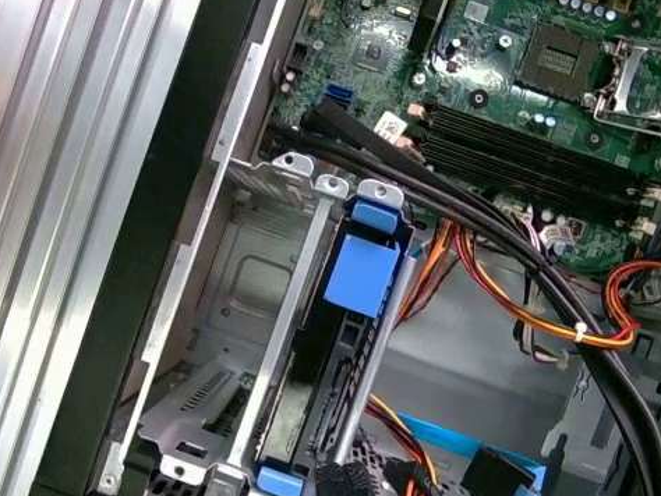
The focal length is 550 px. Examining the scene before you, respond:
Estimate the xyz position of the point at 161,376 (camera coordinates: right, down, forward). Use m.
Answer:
(-0.090, 0.069, 0.288)

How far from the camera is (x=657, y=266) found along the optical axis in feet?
1.011

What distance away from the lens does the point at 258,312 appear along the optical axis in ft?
1.178

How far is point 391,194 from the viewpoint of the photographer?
0.664 feet

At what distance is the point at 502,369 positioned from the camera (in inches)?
14.14

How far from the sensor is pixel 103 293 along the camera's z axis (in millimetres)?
187

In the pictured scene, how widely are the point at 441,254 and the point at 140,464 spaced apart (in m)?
0.173

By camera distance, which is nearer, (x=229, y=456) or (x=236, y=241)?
(x=229, y=456)

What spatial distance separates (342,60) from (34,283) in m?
0.252

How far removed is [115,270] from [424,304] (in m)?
0.219

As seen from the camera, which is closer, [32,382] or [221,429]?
[221,429]

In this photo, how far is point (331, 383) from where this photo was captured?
0.683ft

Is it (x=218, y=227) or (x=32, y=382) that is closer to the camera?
(x=218, y=227)

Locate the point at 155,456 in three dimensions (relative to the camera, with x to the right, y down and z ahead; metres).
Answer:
(-0.064, 0.076, 0.198)

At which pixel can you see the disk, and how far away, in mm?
(311, 392), 208 mm

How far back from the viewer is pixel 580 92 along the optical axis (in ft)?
1.123

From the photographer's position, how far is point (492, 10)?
0.346 m

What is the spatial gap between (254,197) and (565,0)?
0.225 metres
